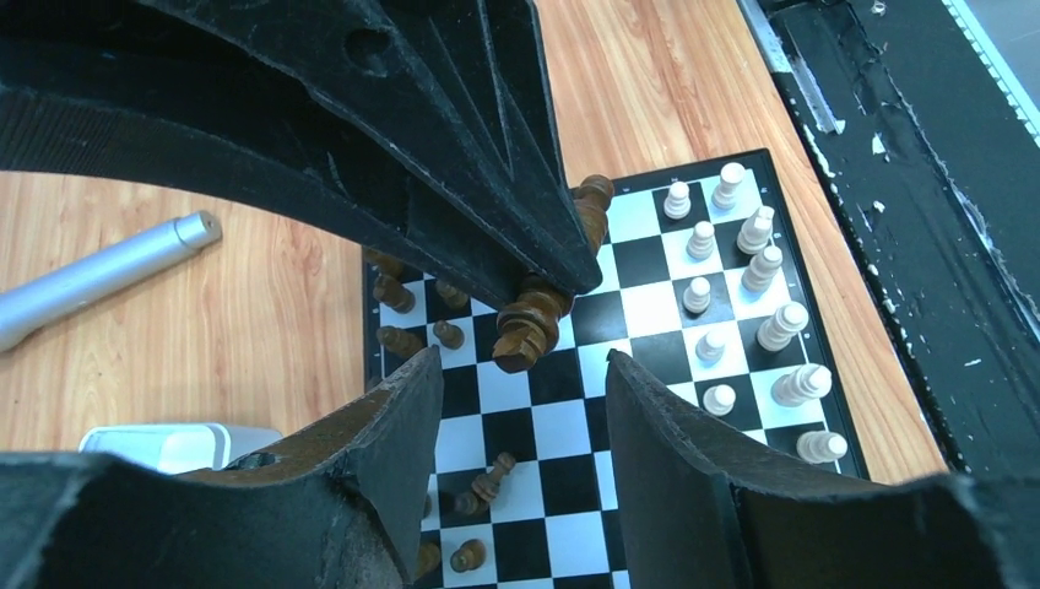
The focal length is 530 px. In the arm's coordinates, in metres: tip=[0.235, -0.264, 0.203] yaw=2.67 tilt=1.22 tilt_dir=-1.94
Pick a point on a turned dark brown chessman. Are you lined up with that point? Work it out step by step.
Turned dark brown chessman: at (529, 318)
Going straight down, the gripper lands at: (524, 361)
Offset right in the image ≈ 0.007 m
Offset up in the image ≈ 0.006 m
Image right, in the arm's axes = (cos(yaw), sin(yaw)) = (cos(2.67), sin(2.67)) = (-0.891, 0.454)
Image up, in the arm's axes = (-sin(yaw), cos(yaw)) = (-0.454, -0.891)
Move = offset right * image right + offset up * image up = 0.007 * (-0.891, 0.454) + 0.006 * (-0.454, -0.891) = (-0.009, -0.002) m
New position = tip + move = (0.235, -0.264) + (-0.009, -0.002) = (0.226, -0.266) m
Distance to move = sqrt((-0.009)^2 + (-0.002)^2) = 0.009 m
Lined up (within 0.02 m)? 0.009 < 0.02, so yes
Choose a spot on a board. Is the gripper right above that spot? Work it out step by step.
Board: at (529, 414)
Going straight down, the gripper lands at: (524, 361)
Offset right in the image ≈ -0.043 m
Offset up in the image ≈ 0.005 m (measured in the arm's xy plane; from this camera angle, the point appears below the landing spot)
Image right, in the arm's axes = (cos(yaw), sin(yaw)) = (cos(2.67), sin(2.67)) = (-0.891, 0.454)
Image up, in the arm's axes = (-sin(yaw), cos(yaw)) = (-0.454, -0.891)
Move = offset right * image right + offset up * image up = -0.043 * (-0.891, 0.454) + 0.005 * (-0.454, -0.891) = (0.036, -0.024) m
New position = tip + move = (0.235, -0.264) + (0.036, -0.024) = (0.271, -0.288) m
Distance to move = sqrt(0.036^2 + (-0.024)^2) = 0.043 m
Lined up (within 0.02 m)? 0.043 >= 0.02, so no
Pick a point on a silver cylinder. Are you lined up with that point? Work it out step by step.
Silver cylinder: at (113, 269)
Going straight down, the gripper lands at: (524, 361)
Offset right in the image ≈ -0.370 m
Offset up in the image ≈ 0.116 m
Image right, in the arm's axes = (cos(yaw), sin(yaw)) = (cos(2.67), sin(2.67)) = (-0.891, 0.454)
Image up, in the arm's axes = (-sin(yaw), cos(yaw)) = (-0.454, -0.891)
Move = offset right * image right + offset up * image up = -0.370 * (-0.891, 0.454) + 0.116 * (-0.454, -0.891) = (0.277, -0.271) m
New position = tip + move = (0.235, -0.264) + (0.277, -0.271) = (0.512, -0.535) m
Distance to move = sqrt(0.277^2 + (-0.271)^2) = 0.388 m
Lined up (within 0.02 m)? 0.388 >= 0.02, so no
